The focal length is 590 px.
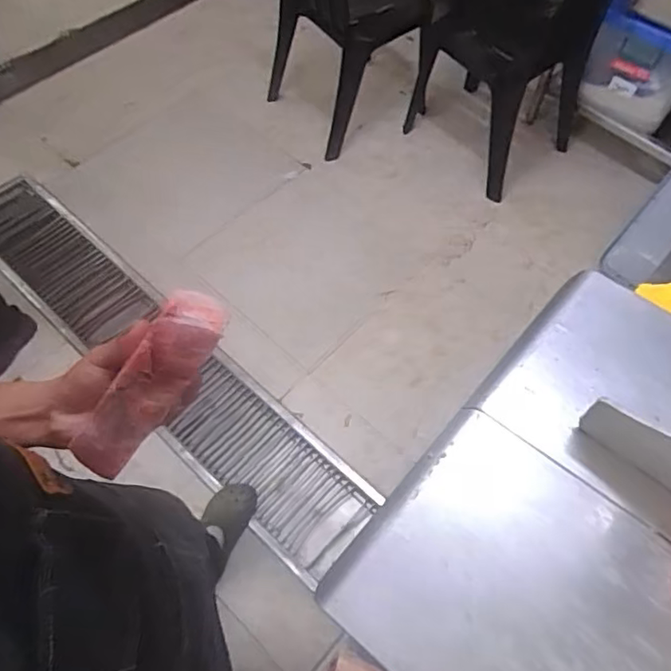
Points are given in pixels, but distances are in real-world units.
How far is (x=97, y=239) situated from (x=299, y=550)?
1.366 meters

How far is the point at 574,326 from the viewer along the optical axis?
511mm

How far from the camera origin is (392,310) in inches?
80.43

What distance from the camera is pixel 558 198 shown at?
2334 mm

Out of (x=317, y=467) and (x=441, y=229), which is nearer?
(x=317, y=467)

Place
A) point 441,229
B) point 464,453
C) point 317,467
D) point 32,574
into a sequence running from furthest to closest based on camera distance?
1. point 441,229
2. point 317,467
3. point 464,453
4. point 32,574

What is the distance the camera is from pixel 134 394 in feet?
1.173

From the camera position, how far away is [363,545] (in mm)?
411

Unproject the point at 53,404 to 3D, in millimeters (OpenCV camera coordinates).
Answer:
(-238, 58, 496)

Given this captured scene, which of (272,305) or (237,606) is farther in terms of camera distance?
(272,305)

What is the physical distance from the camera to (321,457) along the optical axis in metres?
1.765

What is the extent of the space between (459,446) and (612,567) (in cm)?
13.0

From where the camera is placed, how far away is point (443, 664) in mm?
371

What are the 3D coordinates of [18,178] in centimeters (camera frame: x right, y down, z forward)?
(-127.0, -62.8, 235.0)

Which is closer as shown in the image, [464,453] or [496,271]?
[464,453]

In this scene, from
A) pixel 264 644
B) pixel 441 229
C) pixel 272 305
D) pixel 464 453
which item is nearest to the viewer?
pixel 464 453

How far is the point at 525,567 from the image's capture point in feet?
1.322

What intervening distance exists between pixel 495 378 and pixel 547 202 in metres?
2.049

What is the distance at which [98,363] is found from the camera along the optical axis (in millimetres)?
495

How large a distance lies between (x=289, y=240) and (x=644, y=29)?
1464 mm

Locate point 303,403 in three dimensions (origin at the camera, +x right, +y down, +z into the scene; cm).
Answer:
(-10.1, 21.4, 183.9)

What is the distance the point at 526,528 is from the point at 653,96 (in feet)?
7.611

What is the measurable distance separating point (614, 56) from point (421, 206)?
89.9cm
